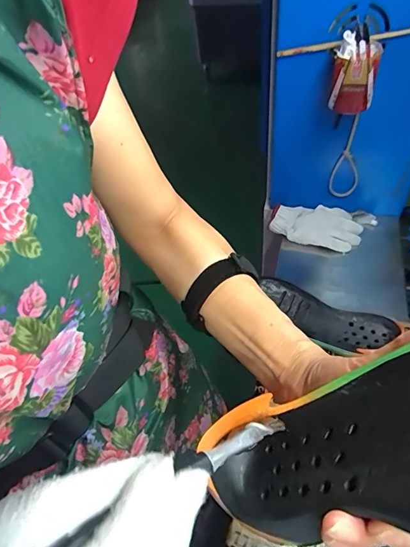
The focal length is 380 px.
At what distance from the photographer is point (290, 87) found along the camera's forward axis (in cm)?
78.7

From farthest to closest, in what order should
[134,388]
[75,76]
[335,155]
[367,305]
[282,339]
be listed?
[335,155] → [367,305] → [134,388] → [282,339] → [75,76]

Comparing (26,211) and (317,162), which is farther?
(317,162)

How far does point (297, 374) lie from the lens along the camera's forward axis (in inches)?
10.58

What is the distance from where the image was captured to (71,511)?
0.612 ft

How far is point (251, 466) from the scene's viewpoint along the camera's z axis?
252 millimetres

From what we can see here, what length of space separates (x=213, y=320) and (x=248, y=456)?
4.53 inches

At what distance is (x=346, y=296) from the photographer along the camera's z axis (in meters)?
0.722

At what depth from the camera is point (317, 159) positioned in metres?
0.827

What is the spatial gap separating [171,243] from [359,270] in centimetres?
53.1

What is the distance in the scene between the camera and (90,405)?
1.050 feet

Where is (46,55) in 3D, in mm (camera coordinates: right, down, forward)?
(-82, -112, 201)

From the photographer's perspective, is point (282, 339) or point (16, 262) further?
point (282, 339)

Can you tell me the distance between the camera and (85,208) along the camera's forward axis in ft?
0.756

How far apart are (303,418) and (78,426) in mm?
185

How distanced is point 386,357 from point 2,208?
0.201 metres

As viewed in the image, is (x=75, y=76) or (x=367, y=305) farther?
(x=367, y=305)

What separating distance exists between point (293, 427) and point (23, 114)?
0.775 feet

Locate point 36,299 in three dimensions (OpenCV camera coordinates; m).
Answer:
(-0.087, 0.013, 0.193)

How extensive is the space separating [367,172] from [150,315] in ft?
2.145

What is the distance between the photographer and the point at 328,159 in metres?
0.815

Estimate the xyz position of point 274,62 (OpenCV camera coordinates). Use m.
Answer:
(0.125, -0.377, 0.702)

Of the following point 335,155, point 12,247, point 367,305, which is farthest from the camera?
point 335,155
